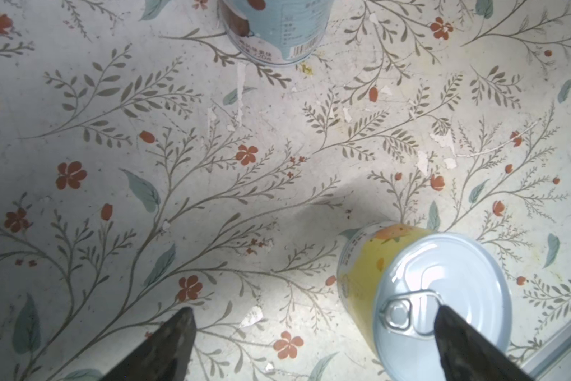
### Lateral offset, tool tip to the tin at 275,1?
Left 0.6 inches.

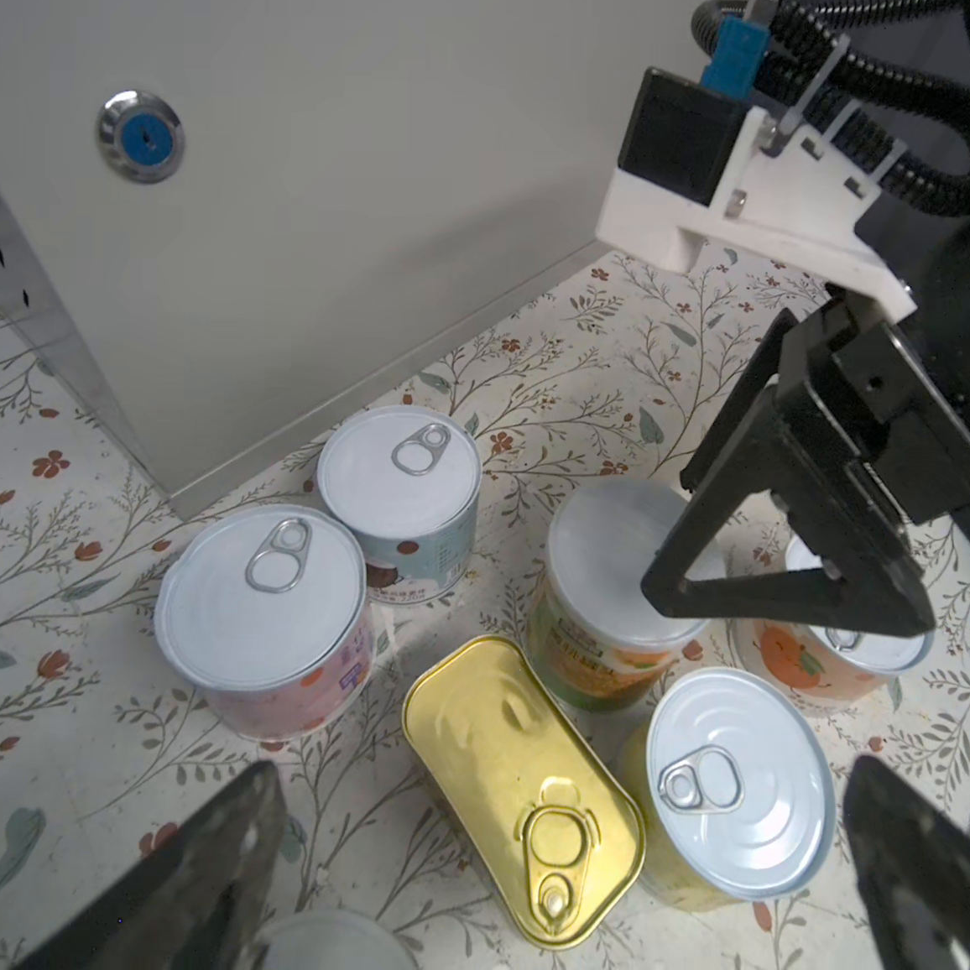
### Lateral offset, tool tip to the pink can?
Left 4.3 inches.

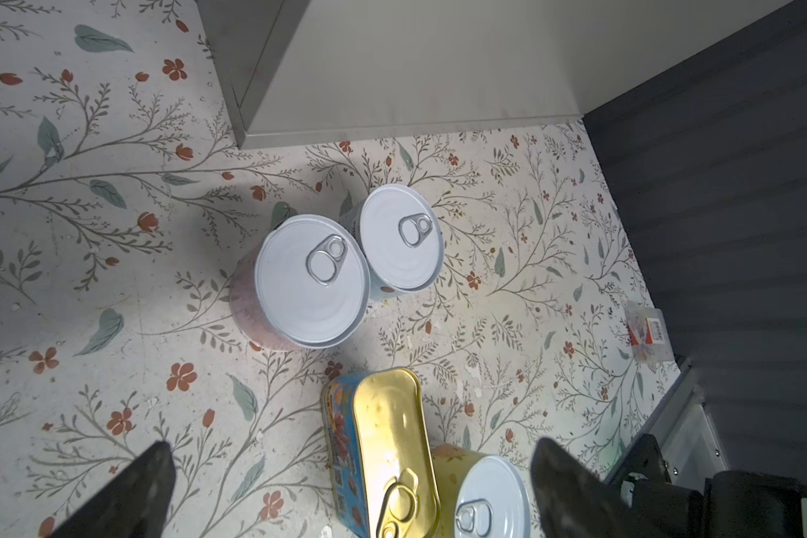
### Lateral offset, tool tip to the yellow can at 384,479?
Right 0.9 inches.

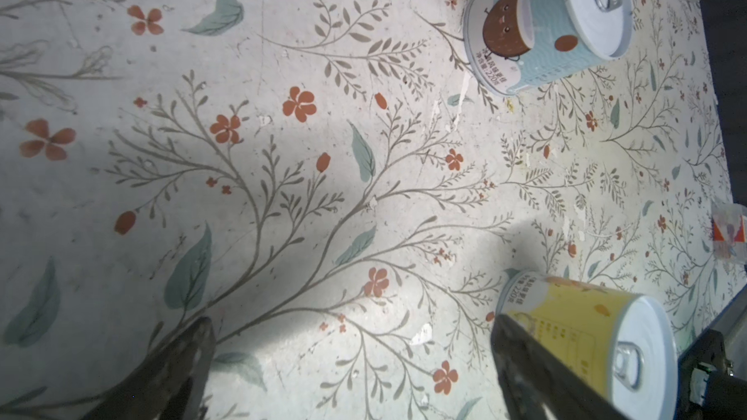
### Lateral offset, tool tip to the yellow can?
Right 5.0 inches.

